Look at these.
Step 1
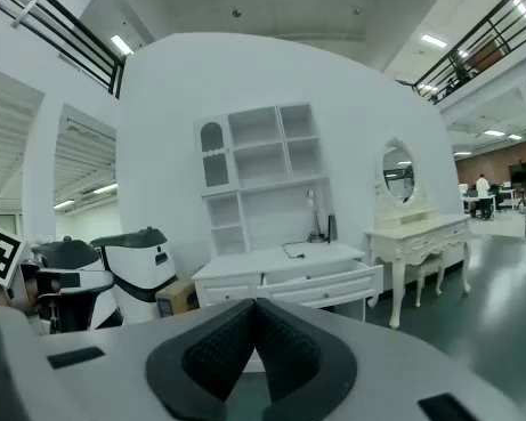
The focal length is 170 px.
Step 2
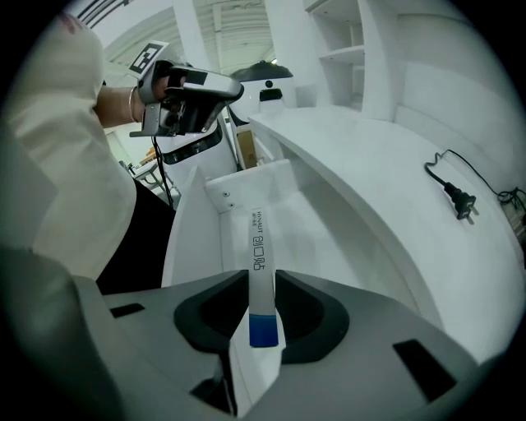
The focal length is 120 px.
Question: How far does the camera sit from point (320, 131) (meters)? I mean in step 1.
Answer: 1.26

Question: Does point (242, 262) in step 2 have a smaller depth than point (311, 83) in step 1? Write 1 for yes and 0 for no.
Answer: 1

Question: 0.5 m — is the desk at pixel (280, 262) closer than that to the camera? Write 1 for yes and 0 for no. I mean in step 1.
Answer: 0

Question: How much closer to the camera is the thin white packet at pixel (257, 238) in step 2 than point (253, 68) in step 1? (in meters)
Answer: 1.39

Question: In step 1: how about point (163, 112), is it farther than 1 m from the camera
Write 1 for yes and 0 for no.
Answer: 1

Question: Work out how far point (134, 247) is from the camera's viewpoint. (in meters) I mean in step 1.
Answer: 1.00

